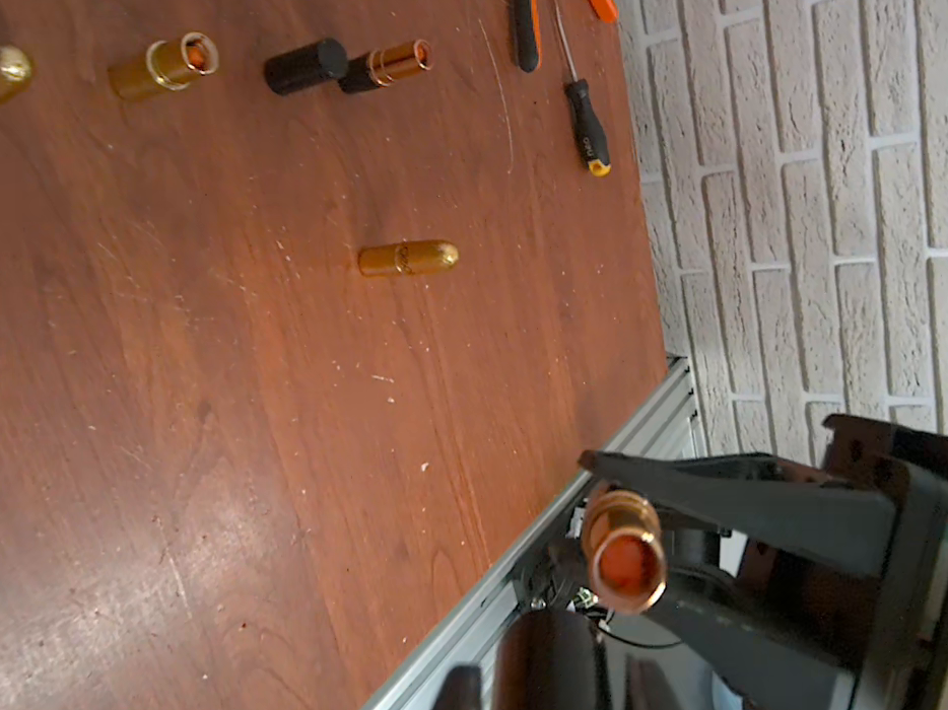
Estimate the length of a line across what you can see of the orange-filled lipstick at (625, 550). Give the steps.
Actual size ≈ 1.7 cm
Endpoints: (584, 557), (662, 545)
Size in pixels = √((662 − 584)² + (557 − 545)²) = 79 px
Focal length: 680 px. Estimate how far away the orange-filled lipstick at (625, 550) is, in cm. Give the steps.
Depth = focal length × actual size ÷ size in pixels = 680 × 1.7 ÷ 79 = 14.6 cm
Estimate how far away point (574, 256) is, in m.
0.658
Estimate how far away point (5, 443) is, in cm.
27.8
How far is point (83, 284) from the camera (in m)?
0.304
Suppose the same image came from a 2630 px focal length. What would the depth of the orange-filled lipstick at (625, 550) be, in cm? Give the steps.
Depth = focal length × actual size ÷ size in pixels = 2630 × 1.7 ÷ 79 = 56.6 cm
